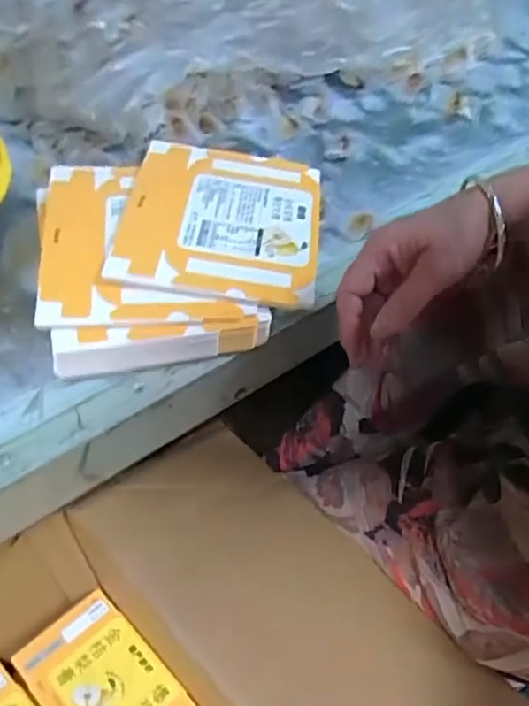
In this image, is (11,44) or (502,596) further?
(11,44)

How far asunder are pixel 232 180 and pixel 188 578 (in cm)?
30.9

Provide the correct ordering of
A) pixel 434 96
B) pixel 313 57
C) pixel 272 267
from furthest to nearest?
1. pixel 434 96
2. pixel 313 57
3. pixel 272 267

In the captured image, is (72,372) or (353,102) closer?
(72,372)

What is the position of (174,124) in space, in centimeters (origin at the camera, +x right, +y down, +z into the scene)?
(-7.5, -18.1, 51.2)

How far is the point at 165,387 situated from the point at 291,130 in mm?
310

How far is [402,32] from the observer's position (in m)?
0.628

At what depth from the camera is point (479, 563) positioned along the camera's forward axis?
374mm

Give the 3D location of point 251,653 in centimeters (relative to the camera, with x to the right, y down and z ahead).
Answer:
(-0.9, 22.4, 39.3)

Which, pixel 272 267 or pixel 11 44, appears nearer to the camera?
pixel 272 267

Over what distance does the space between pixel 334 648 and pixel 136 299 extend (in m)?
0.287

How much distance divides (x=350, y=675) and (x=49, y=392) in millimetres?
289

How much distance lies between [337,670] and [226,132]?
0.462 metres

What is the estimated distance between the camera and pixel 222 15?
20.52 inches

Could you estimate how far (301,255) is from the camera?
0.417m

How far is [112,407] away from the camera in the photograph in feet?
1.159

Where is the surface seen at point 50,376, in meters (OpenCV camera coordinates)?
(-0.136, 0.018, 0.365)

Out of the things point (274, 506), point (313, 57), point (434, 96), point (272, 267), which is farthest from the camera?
point (434, 96)

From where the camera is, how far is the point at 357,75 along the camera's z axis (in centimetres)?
63.9

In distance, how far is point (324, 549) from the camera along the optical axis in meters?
0.453

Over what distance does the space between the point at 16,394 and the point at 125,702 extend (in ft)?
1.046

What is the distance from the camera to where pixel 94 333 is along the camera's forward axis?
1.173 ft

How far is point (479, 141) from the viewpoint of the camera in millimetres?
597
